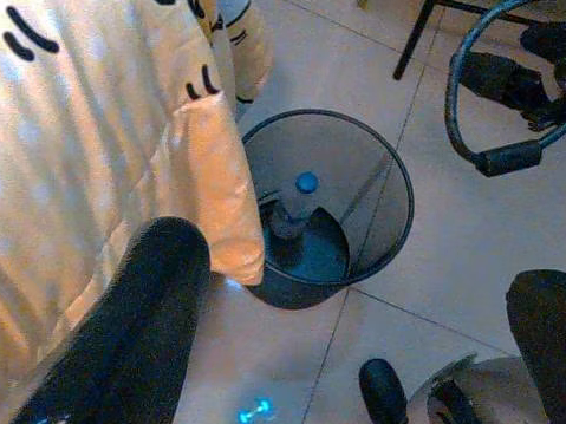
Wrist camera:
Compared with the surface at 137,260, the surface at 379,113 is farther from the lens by 85 cm.
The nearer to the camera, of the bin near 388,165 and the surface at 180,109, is the surface at 180,109.
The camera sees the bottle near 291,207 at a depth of 69 cm.
